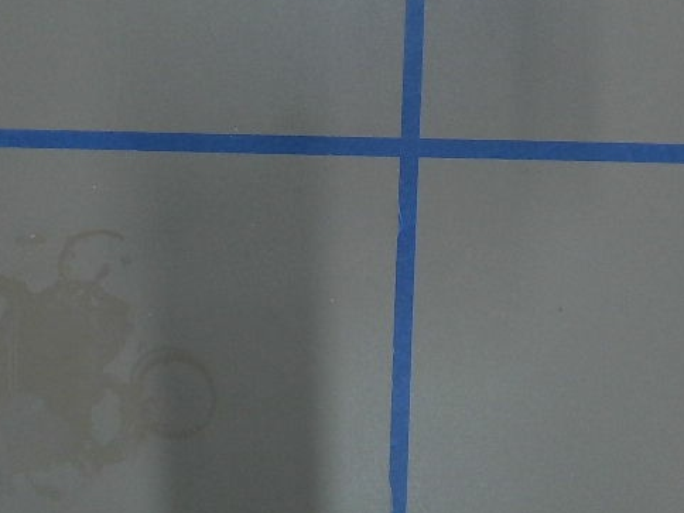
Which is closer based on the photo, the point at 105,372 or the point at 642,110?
the point at 642,110

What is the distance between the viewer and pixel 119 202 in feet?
1.180

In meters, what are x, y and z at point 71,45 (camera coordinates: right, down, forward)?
(-0.145, -0.113, 0.359)

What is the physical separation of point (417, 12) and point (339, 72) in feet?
0.169

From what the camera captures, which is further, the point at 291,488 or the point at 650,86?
the point at 291,488

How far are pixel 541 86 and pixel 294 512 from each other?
26.4 centimetres

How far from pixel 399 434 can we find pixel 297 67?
204 mm

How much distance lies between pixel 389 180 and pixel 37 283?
200 mm

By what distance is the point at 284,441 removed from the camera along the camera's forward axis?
0.356 m

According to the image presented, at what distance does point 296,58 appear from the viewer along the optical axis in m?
0.348

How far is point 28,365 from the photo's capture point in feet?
1.205

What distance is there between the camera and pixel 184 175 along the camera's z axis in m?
0.356

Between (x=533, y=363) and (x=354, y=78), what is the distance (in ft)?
0.588

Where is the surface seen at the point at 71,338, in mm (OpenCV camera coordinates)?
(-148, 45, 365)

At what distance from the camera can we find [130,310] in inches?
14.22

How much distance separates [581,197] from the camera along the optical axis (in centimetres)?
33.7

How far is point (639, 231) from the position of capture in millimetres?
335

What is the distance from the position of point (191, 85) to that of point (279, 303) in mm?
126

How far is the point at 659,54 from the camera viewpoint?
33.1 centimetres

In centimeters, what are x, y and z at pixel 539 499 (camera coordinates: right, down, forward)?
(10.6, 13.1, 34.5)
